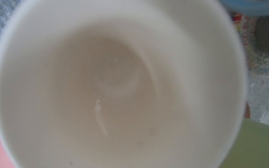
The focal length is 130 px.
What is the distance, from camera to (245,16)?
0.504ft

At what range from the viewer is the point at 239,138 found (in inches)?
3.91

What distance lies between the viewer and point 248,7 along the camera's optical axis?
3.31 inches

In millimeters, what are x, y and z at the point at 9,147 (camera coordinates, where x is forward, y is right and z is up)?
(34, -42, -20)

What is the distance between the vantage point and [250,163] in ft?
0.28

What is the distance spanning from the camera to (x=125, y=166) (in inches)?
2.56

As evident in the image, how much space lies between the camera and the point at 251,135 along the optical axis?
0.326 feet

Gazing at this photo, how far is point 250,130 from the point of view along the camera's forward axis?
4.07 inches

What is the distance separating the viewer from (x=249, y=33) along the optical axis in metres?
0.16

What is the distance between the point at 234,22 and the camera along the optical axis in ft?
0.51
